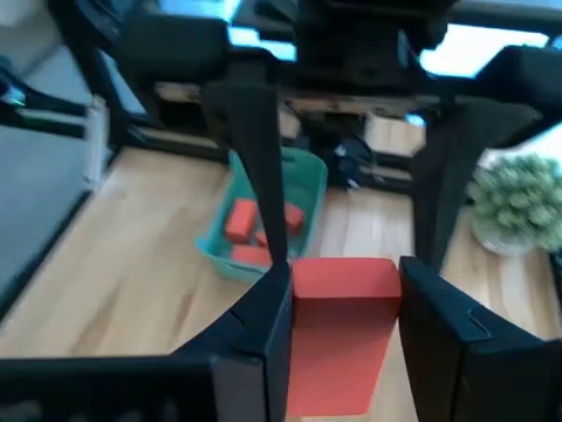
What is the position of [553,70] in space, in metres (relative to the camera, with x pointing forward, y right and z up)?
(0.150, 0.113, 0.058)

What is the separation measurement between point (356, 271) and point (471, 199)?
547mm

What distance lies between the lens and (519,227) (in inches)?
18.67

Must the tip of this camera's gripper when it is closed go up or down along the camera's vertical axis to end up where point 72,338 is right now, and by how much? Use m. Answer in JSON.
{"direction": "down", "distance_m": 0.142}

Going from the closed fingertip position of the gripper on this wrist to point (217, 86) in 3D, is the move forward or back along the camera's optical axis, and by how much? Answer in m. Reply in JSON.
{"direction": "forward", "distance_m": 0.032}

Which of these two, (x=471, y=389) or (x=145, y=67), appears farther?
(x=145, y=67)

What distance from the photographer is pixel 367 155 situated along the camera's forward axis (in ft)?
2.11

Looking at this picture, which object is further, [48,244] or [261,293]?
[48,244]

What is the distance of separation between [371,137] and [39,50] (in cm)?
263.1

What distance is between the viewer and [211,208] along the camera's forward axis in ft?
2.02

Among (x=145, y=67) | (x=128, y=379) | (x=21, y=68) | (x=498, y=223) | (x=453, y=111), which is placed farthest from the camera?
(x=21, y=68)

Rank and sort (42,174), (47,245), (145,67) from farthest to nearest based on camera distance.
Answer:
(42,174)
(47,245)
(145,67)

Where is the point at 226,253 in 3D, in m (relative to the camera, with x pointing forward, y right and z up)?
(0.552, -0.077, -0.061)

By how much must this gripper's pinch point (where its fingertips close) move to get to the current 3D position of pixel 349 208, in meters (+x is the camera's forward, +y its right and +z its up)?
(0.503, 0.094, 0.024)

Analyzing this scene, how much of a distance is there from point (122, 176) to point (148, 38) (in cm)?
56.4

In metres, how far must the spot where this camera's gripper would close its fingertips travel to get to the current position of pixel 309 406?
0.05

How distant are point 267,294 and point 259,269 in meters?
0.39

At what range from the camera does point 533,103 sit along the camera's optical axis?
15.2 centimetres

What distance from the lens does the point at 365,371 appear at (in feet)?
0.36

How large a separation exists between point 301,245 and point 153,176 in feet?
0.94

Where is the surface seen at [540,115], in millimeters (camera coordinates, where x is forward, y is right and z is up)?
(156, 112, 41)

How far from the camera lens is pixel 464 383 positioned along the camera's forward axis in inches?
2.45

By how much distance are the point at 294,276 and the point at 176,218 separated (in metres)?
0.54

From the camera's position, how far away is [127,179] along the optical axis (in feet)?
2.15

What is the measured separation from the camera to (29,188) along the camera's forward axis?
1.68m

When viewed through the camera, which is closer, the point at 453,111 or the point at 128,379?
the point at 128,379

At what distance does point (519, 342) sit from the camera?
59 mm
